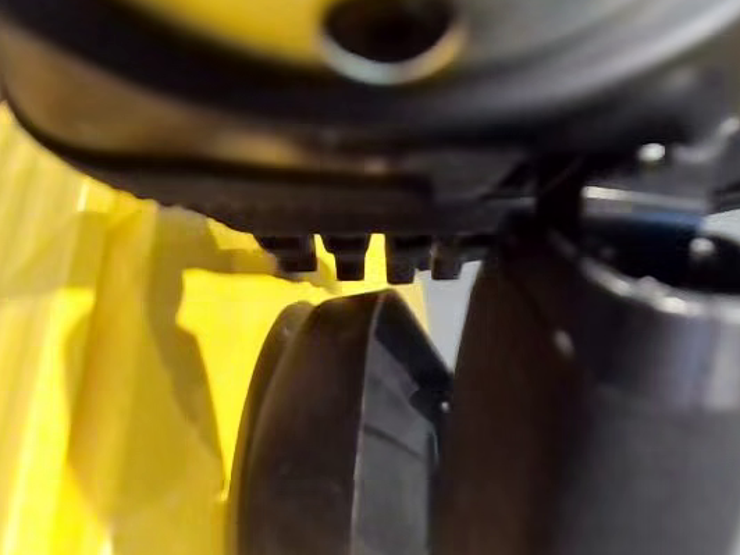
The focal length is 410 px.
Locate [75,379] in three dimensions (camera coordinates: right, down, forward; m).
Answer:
(-0.060, 0.021, 0.086)

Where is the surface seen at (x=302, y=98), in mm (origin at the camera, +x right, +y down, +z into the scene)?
(-7, -20, 47)

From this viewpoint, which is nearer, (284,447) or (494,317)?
(494,317)

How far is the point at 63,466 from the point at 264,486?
48 mm

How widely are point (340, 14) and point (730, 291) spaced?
58 millimetres

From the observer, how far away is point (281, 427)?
4.56 inches

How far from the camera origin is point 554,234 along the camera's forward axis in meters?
0.06

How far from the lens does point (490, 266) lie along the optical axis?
2.57 inches

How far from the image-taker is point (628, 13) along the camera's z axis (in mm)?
42

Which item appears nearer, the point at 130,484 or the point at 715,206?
the point at 130,484

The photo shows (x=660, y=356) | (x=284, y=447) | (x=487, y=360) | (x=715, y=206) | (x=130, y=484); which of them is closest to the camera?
(x=660, y=356)

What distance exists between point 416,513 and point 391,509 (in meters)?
0.01

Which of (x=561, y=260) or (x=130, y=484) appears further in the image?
(x=130, y=484)

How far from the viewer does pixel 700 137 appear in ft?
0.17

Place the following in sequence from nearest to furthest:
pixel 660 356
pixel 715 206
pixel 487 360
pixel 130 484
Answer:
pixel 660 356
pixel 487 360
pixel 130 484
pixel 715 206

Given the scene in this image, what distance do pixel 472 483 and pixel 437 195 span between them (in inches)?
1.83

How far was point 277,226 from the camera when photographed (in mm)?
80

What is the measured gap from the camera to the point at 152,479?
94 mm

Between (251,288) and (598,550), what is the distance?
0.387ft

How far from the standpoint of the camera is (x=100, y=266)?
9.7 cm

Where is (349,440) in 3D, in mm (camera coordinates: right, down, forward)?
(-5, 42, 105)

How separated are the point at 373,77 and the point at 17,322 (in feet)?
0.27

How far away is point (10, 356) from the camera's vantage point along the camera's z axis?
0.08 m
